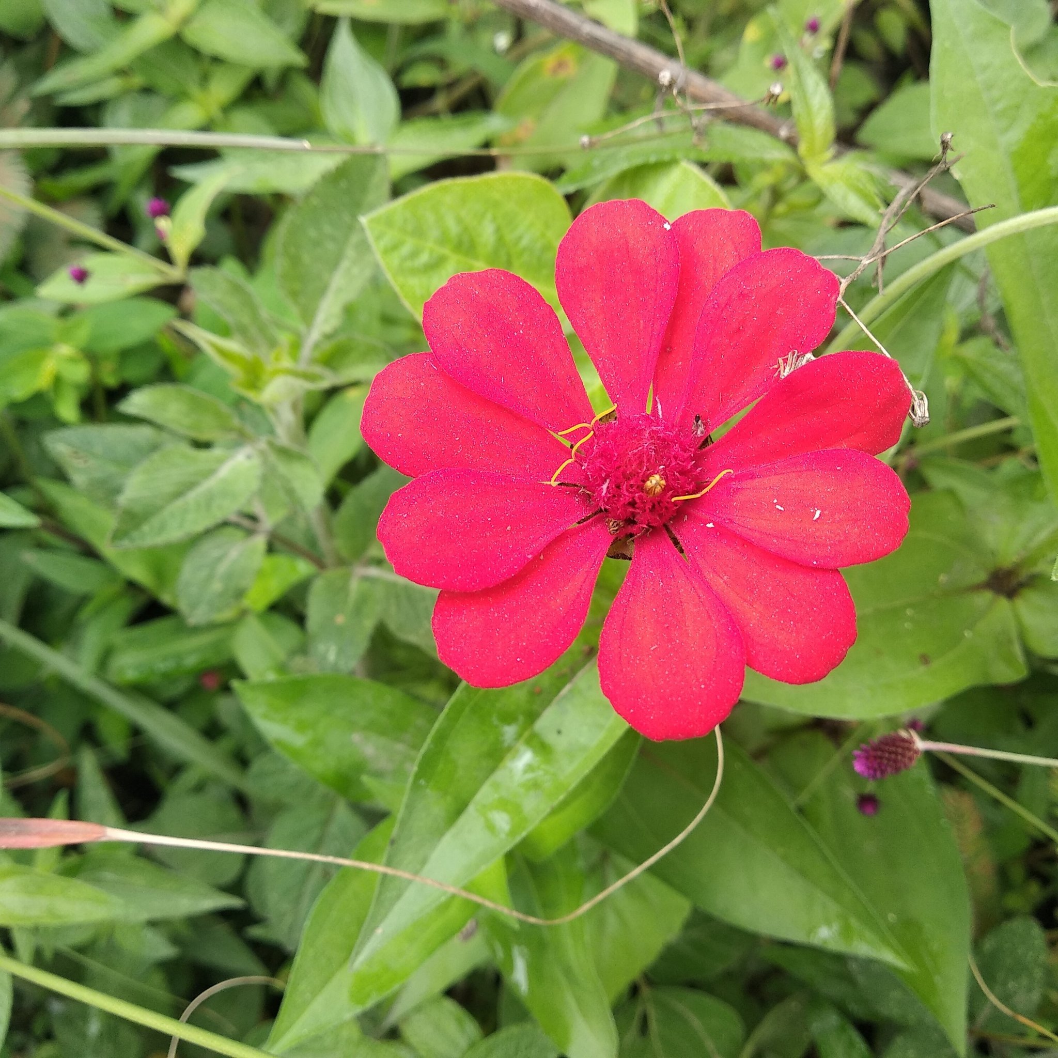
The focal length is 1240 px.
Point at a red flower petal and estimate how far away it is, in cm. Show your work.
Pixel: (813, 508)
Endpoints: (693, 501), (907, 512)
Size in pixels = √((907 - 693)² + (512 - 501)²) = 214 px
Physical size ≈ 2.4 cm
Distance from the camera = focal length × physical size / size in pixels = 1240 × 2.4 / 214 = 13.9 cm
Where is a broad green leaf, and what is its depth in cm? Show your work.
Pixel: (741, 851)
Endpoints: (631, 775), (901, 961)
Size in pixels = √((901 - 631)² + (961 - 775)²) = 328 px
Physical size ≈ 4.9 cm
Distance from the camera = focal length × physical size / size in pixels = 1240 × 4.9 / 328 = 18.5 cm
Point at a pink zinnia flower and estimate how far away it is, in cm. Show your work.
Pixel: (641, 464)
Endpoints: (379, 455), (899, 480)
Size in pixels = √((899 - 379)² + (480 - 455)²) = 521 px
Physical size ≈ 6.2 cm
Distance from the camera = focal length × physical size / size in pixels = 1240 × 6.2 / 521 = 14.8 cm
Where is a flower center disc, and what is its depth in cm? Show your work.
Pixel: (639, 470)
Endpoints: (585, 489), (700, 448)
Size in pixels = √((700 - 585)² + (489 - 448)²) = 122 px
Physical size ≈ 1.5 cm
Distance from the camera = focal length × physical size / size in pixels = 1240 × 1.5 / 122 = 15.2 cm
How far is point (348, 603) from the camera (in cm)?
20.8
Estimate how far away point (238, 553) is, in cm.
20.9
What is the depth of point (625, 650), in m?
0.139
